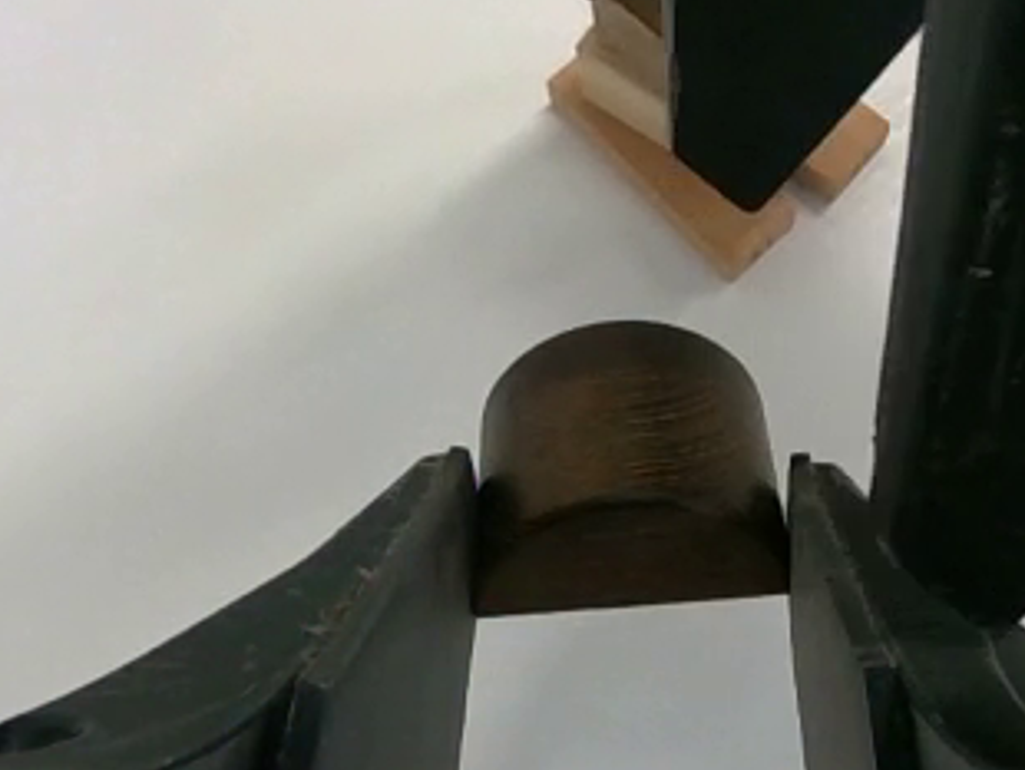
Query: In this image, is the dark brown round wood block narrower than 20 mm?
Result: No
